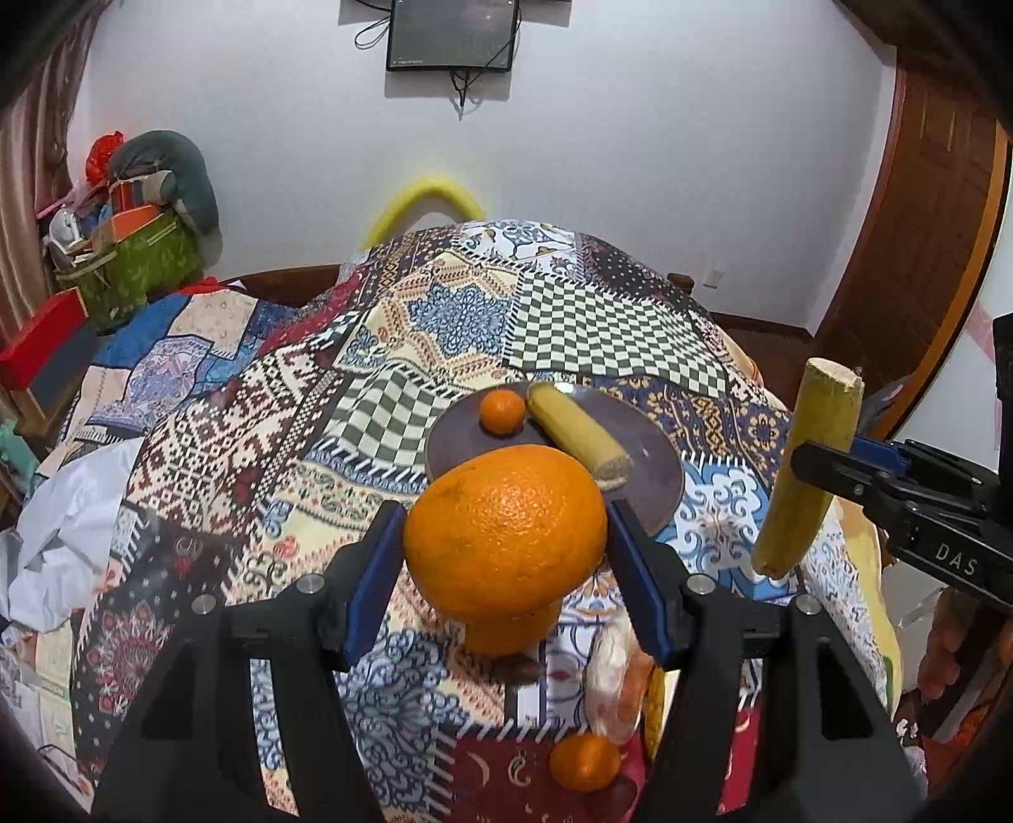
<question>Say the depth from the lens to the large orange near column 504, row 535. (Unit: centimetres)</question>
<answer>9.1 cm</answer>
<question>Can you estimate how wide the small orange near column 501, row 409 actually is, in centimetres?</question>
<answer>3.6 cm</answer>
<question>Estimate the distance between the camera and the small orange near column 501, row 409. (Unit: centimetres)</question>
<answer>30.7 cm</answer>
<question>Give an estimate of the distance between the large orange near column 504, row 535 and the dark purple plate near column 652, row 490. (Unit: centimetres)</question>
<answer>20.4 cm</answer>
